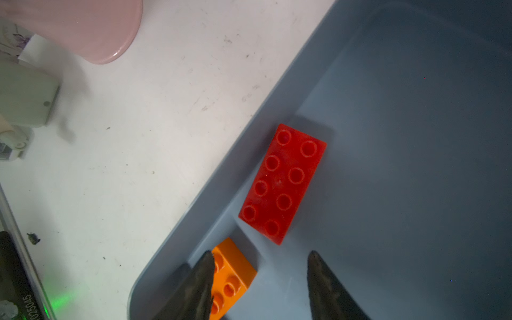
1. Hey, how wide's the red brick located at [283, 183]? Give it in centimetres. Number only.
3.1
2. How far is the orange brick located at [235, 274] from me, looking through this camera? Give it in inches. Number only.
4.5
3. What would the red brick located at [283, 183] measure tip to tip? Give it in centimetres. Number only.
6.4
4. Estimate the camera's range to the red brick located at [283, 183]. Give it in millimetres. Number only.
112
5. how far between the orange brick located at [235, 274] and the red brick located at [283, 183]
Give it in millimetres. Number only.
62
